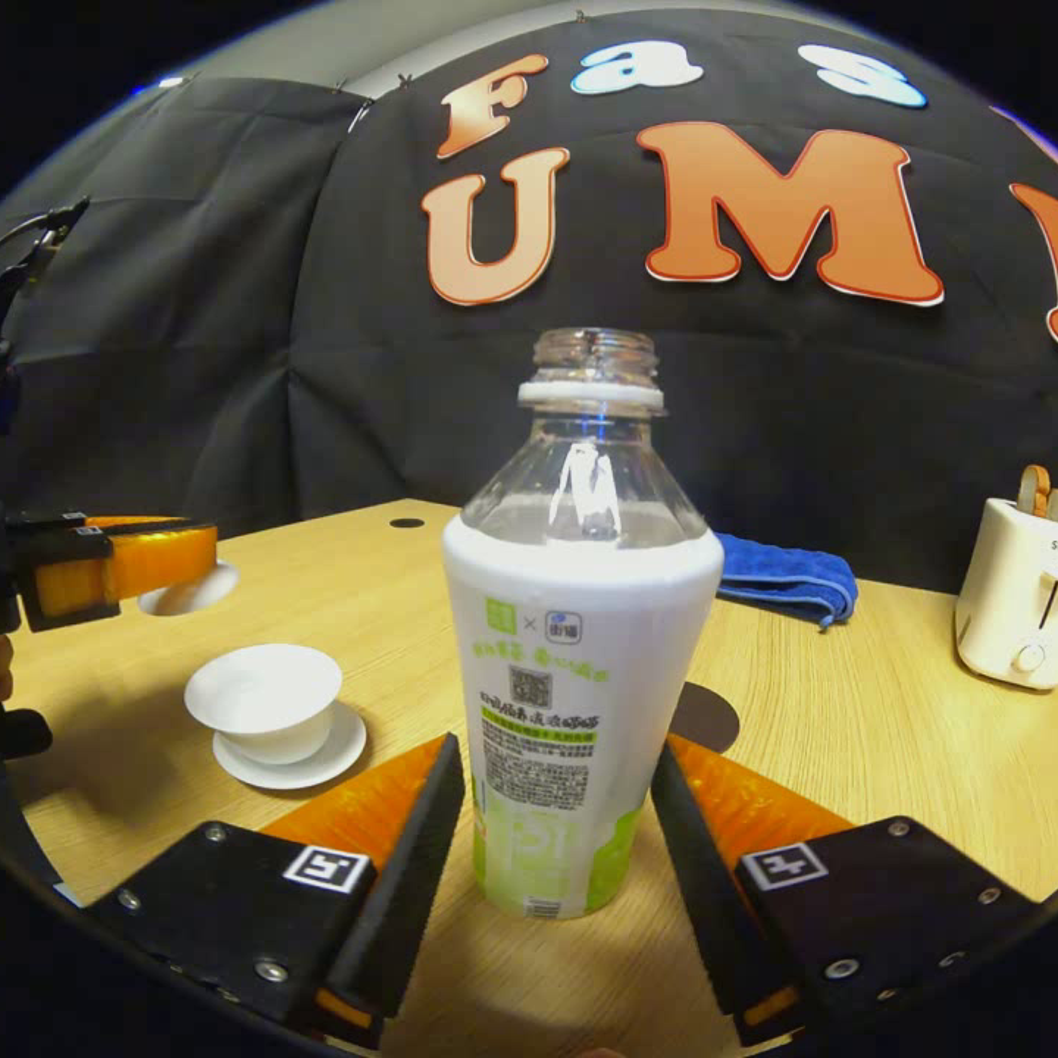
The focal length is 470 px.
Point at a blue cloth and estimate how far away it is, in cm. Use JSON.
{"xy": [798, 582], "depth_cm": 40.3}
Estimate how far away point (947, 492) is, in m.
0.384
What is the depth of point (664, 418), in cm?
53.5
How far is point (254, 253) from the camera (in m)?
0.704
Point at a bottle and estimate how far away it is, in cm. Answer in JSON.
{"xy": [582, 553], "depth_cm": 8.2}
